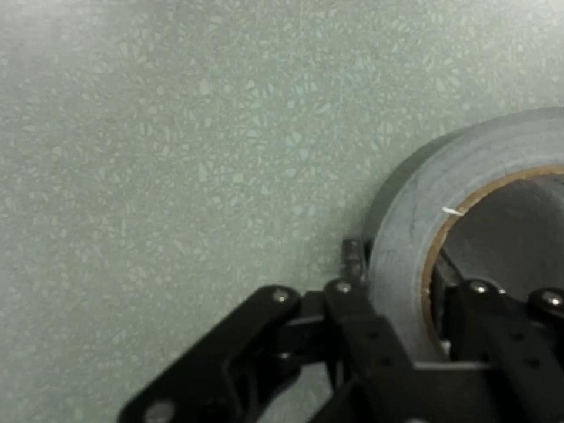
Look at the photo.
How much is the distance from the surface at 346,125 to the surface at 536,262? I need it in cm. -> 10.9 cm
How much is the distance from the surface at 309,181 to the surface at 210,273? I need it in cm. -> 7.7 cm
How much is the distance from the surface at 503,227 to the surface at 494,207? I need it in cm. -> 1.0 cm
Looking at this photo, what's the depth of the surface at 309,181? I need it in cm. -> 22.5 cm
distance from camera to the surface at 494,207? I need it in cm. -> 18.9 cm
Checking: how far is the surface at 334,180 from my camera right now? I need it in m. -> 0.222 m
